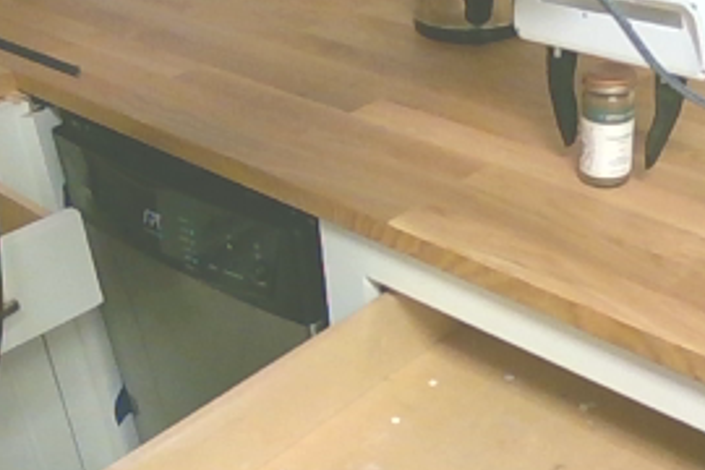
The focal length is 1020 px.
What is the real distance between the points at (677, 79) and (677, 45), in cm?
3.4
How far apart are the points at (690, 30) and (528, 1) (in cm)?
15.9
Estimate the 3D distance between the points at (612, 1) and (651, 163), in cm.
14.7
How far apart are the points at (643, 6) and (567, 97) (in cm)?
12.5
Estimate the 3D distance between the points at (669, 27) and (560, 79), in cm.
13.2
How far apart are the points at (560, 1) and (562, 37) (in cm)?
3.2
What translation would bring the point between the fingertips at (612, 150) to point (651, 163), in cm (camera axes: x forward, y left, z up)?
-3.5, -3.0, -1.6
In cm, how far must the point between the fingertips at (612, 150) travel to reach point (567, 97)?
6.3
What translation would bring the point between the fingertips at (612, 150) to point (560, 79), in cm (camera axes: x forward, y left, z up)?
-1.2, 4.9, 6.3
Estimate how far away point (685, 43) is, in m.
0.82
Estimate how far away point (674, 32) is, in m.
0.82
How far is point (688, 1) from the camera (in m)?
0.80
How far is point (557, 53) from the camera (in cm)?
91.6
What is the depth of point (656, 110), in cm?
87.6
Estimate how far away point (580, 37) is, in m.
0.88
